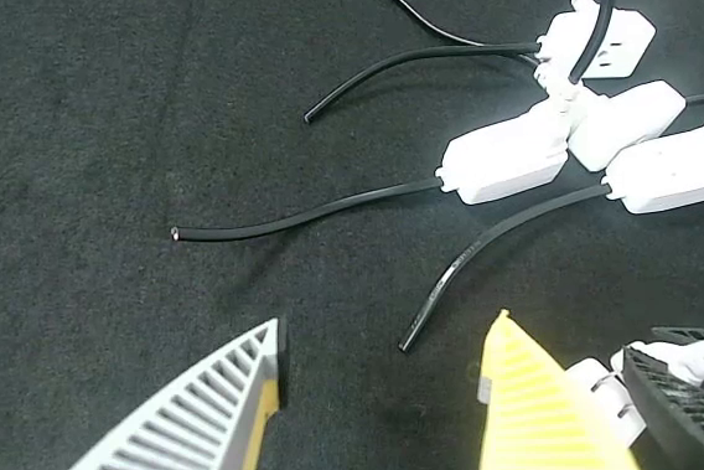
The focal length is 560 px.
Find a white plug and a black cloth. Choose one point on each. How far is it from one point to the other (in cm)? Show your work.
White plug: pixel (676, 171), depth ≈ 24.5 cm
Black cloth: pixel (124, 86), depth ≈ 27.4 cm
Gap across the image ≈ 25.3 cm
Depth gap = 27.4 − 24.5 = 2.9 cm
Total distance = √(gap across the image² + depth gap²) = √(25.3² + 2.9²) = 25.5 cm
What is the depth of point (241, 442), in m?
0.096
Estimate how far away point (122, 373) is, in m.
0.212
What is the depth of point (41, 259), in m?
0.230
